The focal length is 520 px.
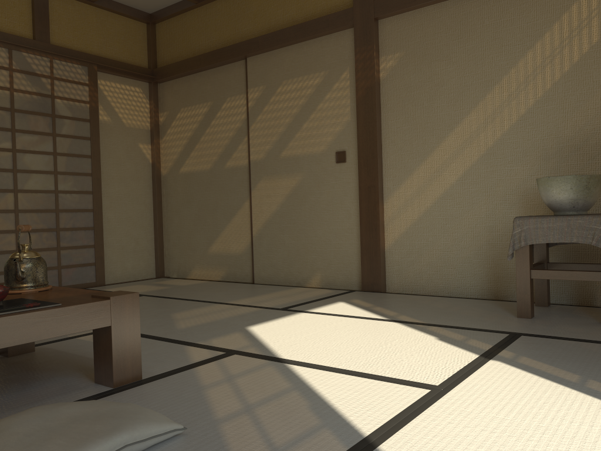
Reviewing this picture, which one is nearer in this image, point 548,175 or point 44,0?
point 548,175

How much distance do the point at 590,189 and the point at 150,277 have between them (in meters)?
4.55

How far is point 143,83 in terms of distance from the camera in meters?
5.89

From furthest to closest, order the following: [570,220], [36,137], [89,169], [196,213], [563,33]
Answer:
1. [196,213]
2. [89,169]
3. [36,137]
4. [563,33]
5. [570,220]

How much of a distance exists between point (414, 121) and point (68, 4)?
3.66 meters

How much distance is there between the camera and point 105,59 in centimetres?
544

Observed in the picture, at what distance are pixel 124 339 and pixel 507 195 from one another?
280cm

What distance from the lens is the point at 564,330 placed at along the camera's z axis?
269 cm

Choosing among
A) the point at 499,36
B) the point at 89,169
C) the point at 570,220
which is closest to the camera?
the point at 570,220

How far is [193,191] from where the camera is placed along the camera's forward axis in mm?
5698

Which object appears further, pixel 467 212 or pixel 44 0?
pixel 44 0

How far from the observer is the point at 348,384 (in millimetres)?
1936

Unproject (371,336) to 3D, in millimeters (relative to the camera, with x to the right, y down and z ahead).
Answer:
(366, 575, 2692)

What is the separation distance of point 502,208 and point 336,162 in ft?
4.77

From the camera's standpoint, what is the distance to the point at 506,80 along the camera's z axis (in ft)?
12.0

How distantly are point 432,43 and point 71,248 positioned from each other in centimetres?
378

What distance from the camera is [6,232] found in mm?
4584

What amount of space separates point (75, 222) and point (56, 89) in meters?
1.28

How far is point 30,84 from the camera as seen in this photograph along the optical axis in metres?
4.78

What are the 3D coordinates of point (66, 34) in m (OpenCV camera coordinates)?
(-2.32, -1.89, 5.17)

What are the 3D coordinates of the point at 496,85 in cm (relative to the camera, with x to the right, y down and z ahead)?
(140, -100, 372)

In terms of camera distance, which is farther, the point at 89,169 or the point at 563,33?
the point at 89,169

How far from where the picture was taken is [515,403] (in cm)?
169
